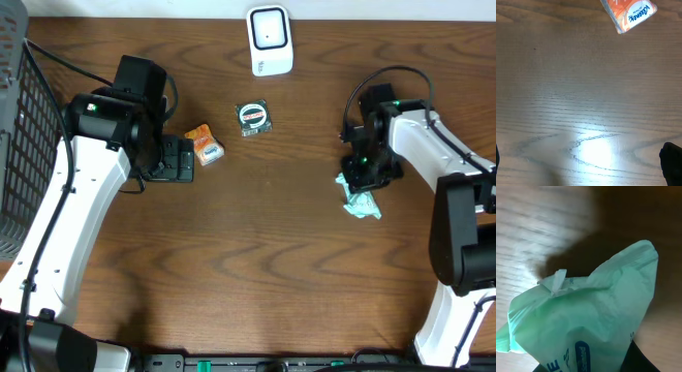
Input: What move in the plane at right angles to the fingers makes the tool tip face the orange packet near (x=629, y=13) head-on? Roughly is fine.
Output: right: 65 millimeters, then up: 70 millimeters
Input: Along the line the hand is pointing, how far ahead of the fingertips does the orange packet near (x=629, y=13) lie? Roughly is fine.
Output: approximately 160 millimeters
